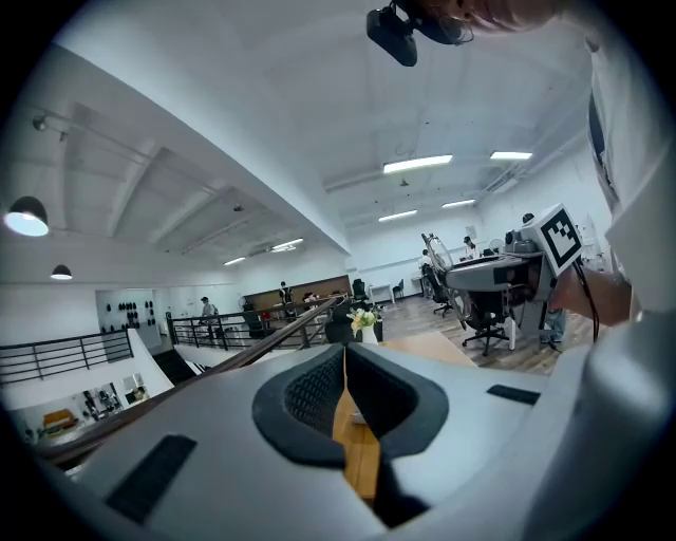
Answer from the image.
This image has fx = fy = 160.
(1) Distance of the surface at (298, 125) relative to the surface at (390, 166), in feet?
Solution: About 5 ft
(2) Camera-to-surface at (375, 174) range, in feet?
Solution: About 11 ft
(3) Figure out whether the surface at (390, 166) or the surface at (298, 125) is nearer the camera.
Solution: The surface at (298, 125)
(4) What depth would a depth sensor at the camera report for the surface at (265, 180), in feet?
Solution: About 4 ft
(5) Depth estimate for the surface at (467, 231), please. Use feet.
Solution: About 17 ft
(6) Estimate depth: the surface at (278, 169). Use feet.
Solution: About 5 ft
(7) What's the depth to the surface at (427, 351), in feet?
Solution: About 3 ft
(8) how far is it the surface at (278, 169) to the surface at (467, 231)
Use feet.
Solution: About 22 ft
